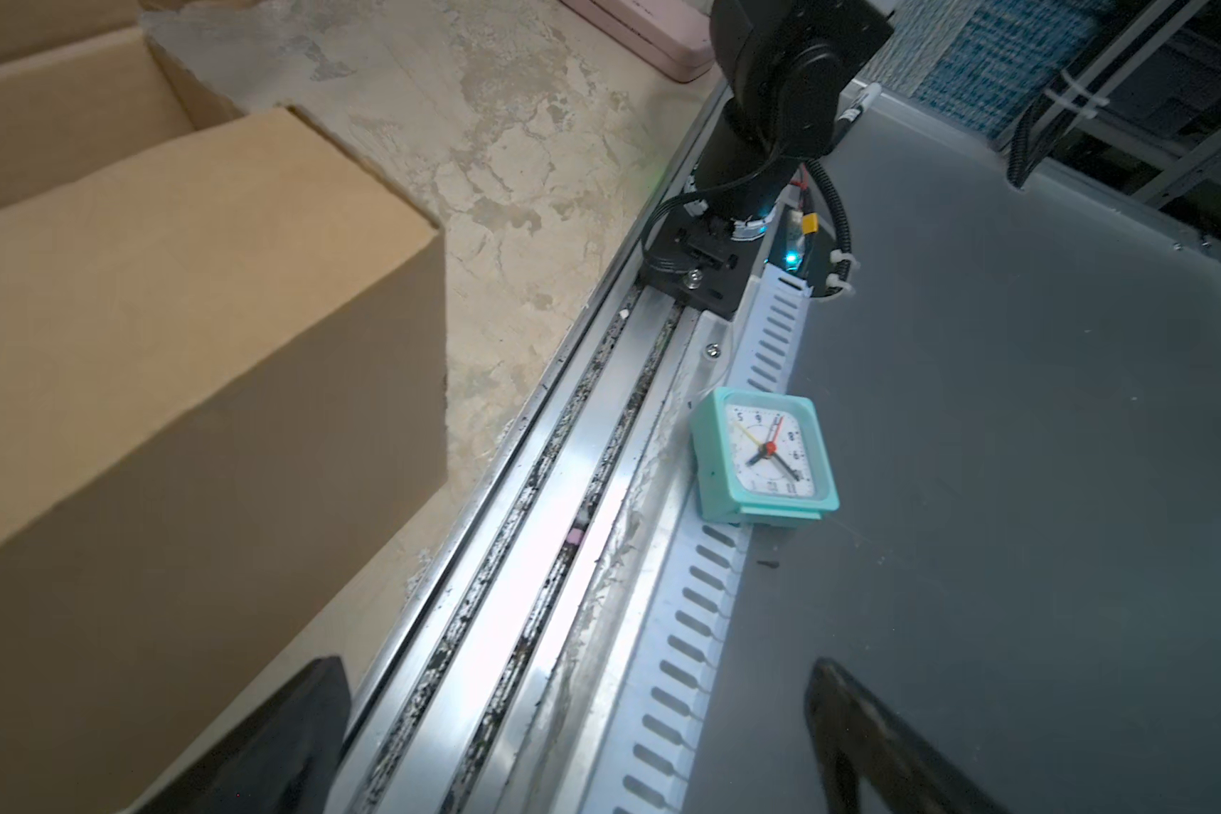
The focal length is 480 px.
what depth is the clock at [766, 478] at
A rough figure will do. 236 millimeters.
what depth is the box at [183, 292] at
A rough figure will do. 86 millimeters.
what depth is the pink case at [662, 28] at
A rough figure will do. 427 millimeters.
Edge to edge, how wide is the clock at [766, 478]? A rough figure will do. 66 millimeters.
